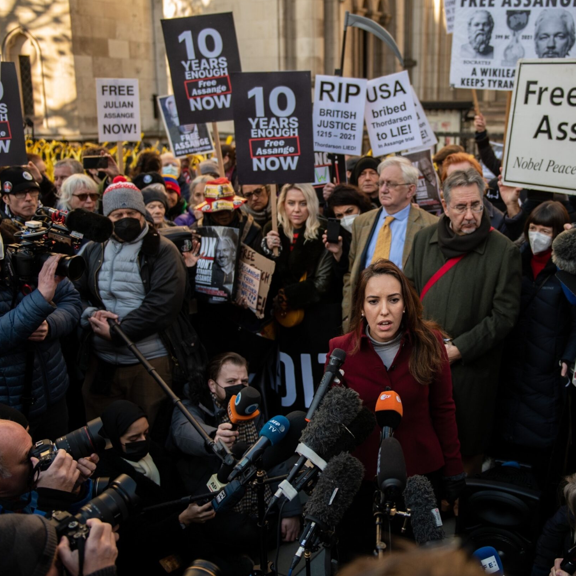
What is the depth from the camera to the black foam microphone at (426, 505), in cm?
229.3
